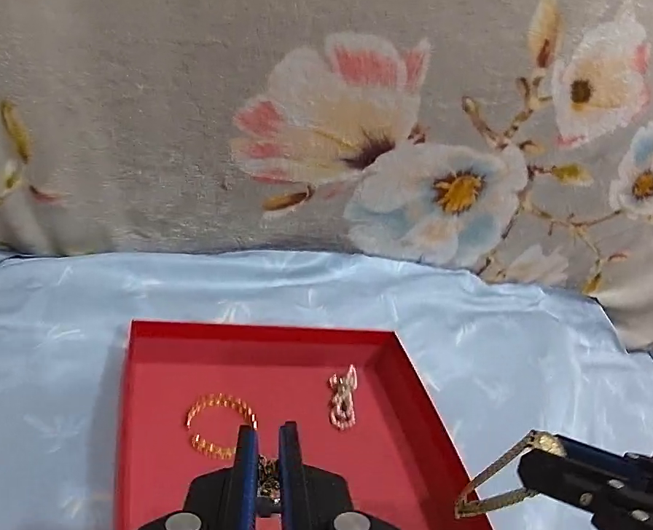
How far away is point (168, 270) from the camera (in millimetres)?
449

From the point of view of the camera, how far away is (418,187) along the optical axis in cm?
49.5

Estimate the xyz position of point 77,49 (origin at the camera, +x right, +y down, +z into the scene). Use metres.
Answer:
(-0.206, -0.196, 0.314)

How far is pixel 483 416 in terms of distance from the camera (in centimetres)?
41.3

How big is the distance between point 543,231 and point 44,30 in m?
0.62

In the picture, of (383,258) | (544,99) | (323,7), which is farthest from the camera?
(383,258)

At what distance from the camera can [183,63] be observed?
1.155 ft

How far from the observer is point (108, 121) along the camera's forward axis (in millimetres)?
368

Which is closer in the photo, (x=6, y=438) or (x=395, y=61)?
(x=6, y=438)

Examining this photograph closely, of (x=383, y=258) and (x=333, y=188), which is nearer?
(x=333, y=188)

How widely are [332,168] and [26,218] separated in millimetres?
331

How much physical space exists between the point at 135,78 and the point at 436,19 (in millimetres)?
275

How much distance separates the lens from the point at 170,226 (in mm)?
466

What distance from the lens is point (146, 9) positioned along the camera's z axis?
0.31 m

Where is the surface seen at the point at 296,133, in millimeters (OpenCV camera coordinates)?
(-26, -129, 424)

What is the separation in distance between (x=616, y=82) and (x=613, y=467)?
457mm

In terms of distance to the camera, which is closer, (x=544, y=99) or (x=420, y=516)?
(x=420, y=516)

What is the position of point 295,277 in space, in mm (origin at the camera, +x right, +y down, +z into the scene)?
(-34, 14, 498)

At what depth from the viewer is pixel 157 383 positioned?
34.7 centimetres

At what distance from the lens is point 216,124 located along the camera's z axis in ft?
1.31

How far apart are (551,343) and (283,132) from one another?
41.2 centimetres

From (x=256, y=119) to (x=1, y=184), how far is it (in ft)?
0.89

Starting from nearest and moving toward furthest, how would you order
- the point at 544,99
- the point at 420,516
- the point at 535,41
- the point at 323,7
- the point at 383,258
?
the point at 420,516
the point at 323,7
the point at 535,41
the point at 544,99
the point at 383,258
